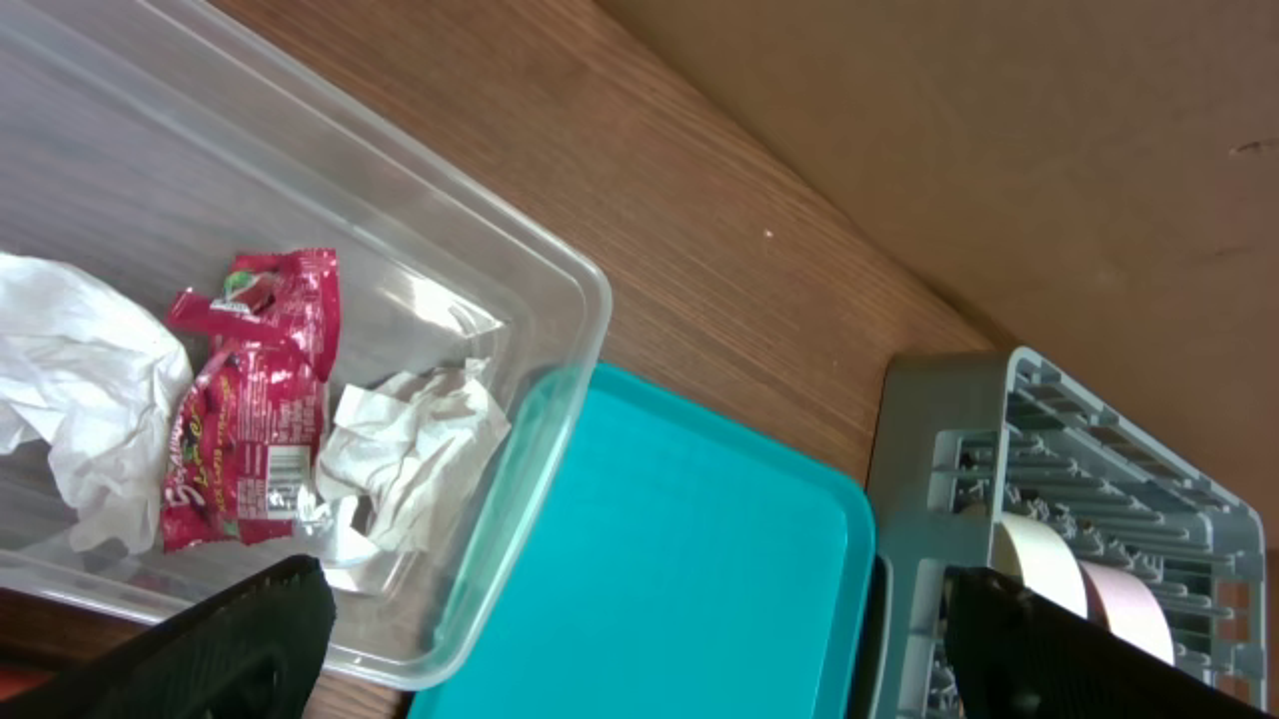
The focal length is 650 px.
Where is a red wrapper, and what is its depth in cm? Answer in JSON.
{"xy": [246, 436], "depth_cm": 28.5}
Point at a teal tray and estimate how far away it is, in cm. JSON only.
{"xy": [676, 612], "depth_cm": 41.1}
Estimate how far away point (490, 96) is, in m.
0.389
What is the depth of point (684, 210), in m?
0.455
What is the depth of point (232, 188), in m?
0.308
